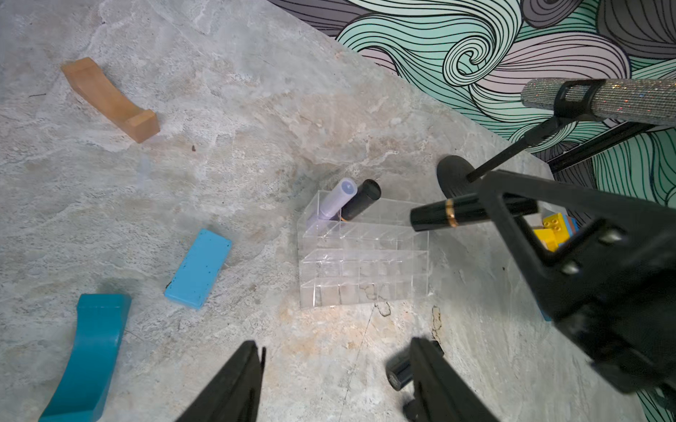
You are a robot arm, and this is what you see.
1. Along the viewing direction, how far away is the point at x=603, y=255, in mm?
111
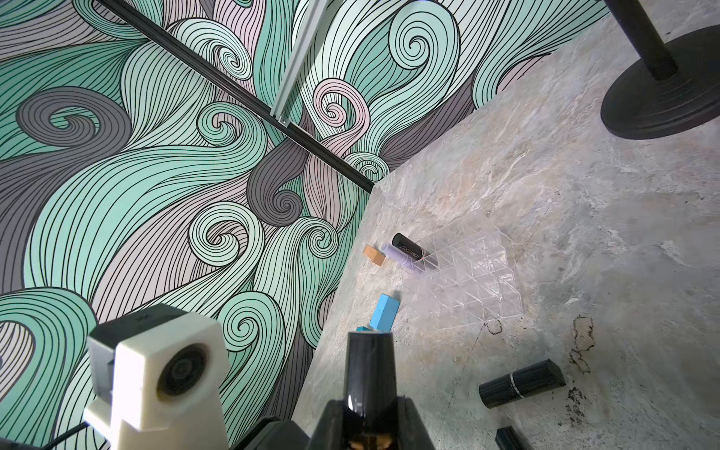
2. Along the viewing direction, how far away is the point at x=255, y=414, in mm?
587
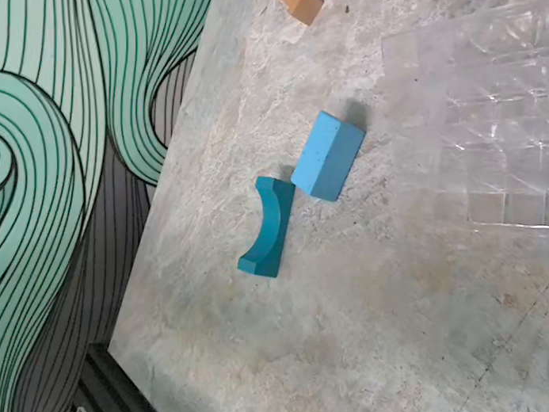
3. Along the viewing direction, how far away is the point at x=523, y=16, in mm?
294
